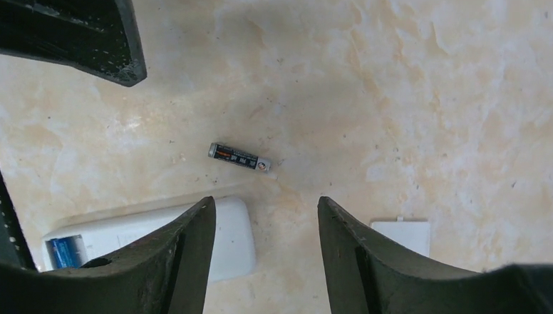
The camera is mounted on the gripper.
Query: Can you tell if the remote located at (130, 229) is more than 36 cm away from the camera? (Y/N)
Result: N.
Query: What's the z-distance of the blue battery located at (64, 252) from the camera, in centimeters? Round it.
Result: Looks like 19 cm.
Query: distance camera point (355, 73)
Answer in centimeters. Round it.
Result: Depth: 22 cm.
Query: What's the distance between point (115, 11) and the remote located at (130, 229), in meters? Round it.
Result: Close to 0.14 m.
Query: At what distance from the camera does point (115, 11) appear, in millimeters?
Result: Around 99 mm.
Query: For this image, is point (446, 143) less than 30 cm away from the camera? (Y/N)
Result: Y.
